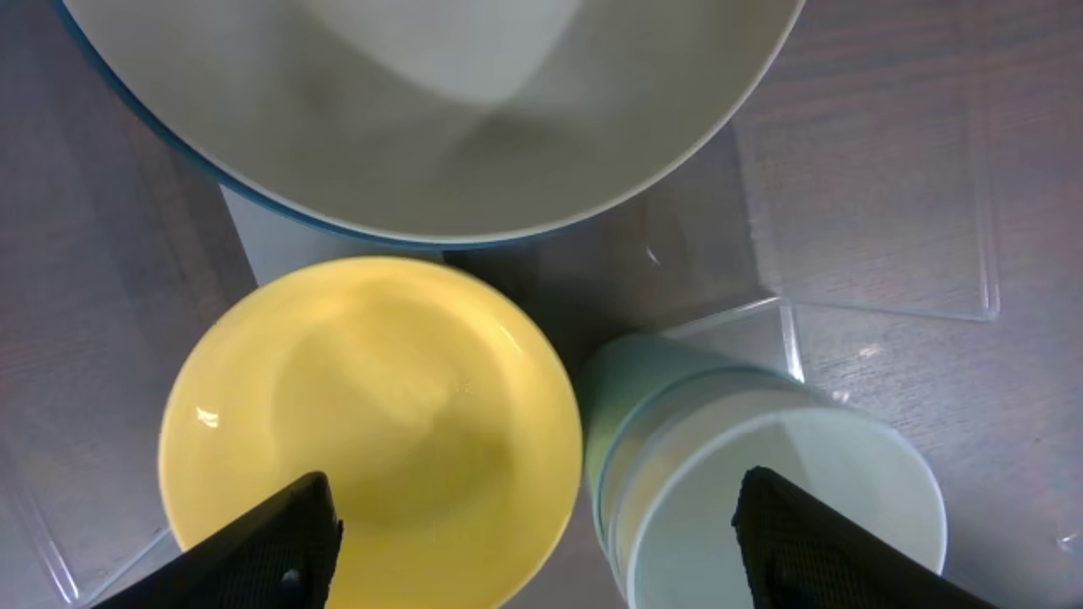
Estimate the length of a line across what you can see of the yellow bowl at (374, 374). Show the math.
Physical size ≈ 12.1 cm
Edges: (161, 433), (579, 433)
Size in the image = 579 - 161 = 418 px
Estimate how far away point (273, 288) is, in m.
0.15
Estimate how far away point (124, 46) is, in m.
0.14
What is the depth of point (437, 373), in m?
0.19
